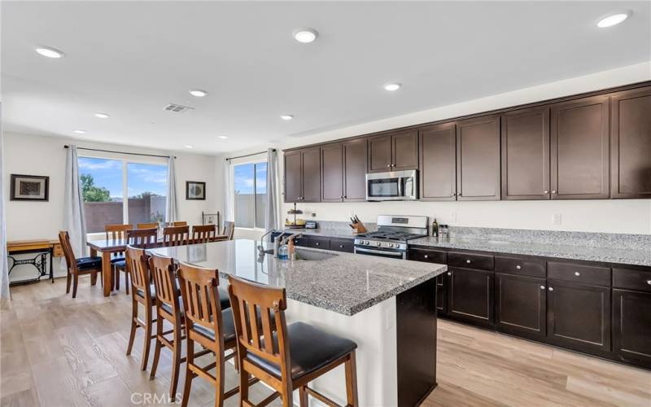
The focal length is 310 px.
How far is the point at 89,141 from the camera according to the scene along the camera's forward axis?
19.7ft

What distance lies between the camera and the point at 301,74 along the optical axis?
292 centimetres

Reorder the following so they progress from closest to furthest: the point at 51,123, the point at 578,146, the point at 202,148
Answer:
the point at 578,146 → the point at 51,123 → the point at 202,148

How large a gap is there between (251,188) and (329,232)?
117 inches

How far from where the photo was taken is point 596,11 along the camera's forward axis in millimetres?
1992

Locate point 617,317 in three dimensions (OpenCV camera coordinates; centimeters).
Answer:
(236, 92, 252)

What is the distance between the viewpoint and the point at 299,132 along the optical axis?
17.7ft

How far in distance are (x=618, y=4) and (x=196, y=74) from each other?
10.4 ft

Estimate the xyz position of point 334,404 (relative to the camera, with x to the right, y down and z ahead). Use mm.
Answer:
(50, 1066, 1653)

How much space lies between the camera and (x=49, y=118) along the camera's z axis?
435 centimetres

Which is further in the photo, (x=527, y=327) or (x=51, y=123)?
(x=51, y=123)

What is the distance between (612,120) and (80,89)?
5092mm

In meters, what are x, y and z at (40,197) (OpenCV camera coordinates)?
(-5.06, -0.11, 5.52)

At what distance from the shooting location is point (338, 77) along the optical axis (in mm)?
3010

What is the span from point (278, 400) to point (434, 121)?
3.41 m

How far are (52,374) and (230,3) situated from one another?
10.1 ft

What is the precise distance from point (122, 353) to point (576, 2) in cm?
434

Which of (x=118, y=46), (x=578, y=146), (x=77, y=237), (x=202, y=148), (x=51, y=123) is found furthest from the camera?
(x=202, y=148)

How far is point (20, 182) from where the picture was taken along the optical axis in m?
5.36

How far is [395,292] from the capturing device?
1.57 meters

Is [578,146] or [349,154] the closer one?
[578,146]

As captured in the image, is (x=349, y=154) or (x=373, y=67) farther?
(x=349, y=154)

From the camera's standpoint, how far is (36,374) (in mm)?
2469
